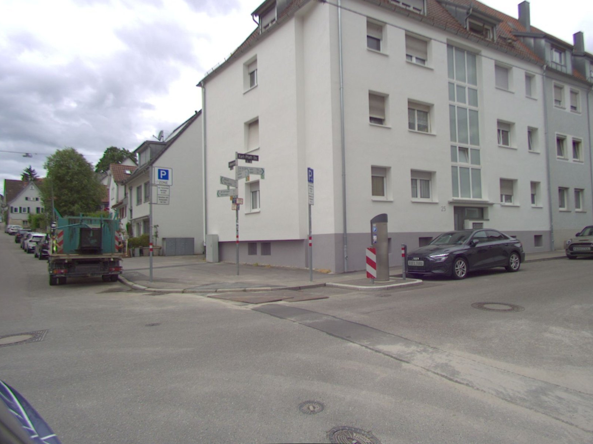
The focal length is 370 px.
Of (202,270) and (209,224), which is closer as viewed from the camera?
(202,270)

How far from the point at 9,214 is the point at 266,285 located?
88.6 metres

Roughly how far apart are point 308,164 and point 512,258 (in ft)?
25.0

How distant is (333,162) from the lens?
12801 millimetres

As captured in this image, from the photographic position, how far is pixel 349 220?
13.0 metres

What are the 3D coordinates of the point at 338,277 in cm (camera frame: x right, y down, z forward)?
(140, 178, 1219)

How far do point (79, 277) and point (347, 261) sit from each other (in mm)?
8738

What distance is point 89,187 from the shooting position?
48.3m

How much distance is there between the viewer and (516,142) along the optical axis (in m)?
17.9

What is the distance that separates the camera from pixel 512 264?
11.5 meters

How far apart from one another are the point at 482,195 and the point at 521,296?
1036cm

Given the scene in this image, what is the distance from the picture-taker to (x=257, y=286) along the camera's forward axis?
35.3 feet

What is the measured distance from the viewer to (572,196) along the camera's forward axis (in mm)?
20450

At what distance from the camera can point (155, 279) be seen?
14.0 meters

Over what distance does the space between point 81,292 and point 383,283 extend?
9.45 metres

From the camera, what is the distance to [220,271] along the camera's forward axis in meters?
16.2

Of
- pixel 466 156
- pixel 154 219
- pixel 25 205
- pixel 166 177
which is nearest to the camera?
pixel 166 177

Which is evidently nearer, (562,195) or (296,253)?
(296,253)

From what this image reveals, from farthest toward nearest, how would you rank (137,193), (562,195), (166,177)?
(137,193) → (562,195) → (166,177)

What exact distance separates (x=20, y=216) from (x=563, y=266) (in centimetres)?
9428

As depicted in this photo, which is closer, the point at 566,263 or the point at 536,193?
the point at 566,263

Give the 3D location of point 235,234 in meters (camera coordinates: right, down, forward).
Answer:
(-2.87, 0.58, 17.59)

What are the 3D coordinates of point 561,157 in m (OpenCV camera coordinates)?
(15.01, -3.54, 20.34)
